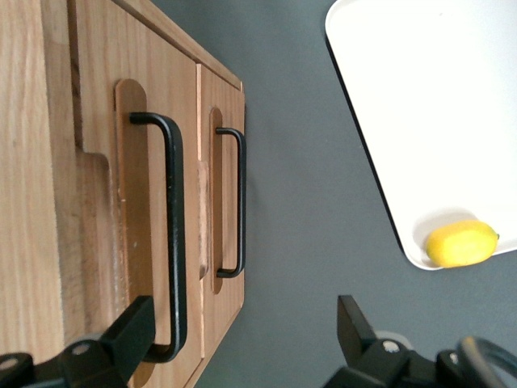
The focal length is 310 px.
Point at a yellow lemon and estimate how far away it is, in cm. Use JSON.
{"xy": [464, 242], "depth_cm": 37.5}
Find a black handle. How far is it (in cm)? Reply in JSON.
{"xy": [160, 353], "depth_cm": 21.2}
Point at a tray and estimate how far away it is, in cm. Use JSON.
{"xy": [426, 66], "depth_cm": 39.9}
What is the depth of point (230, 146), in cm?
39.5
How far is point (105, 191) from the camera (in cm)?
18.3
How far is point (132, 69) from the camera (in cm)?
20.3
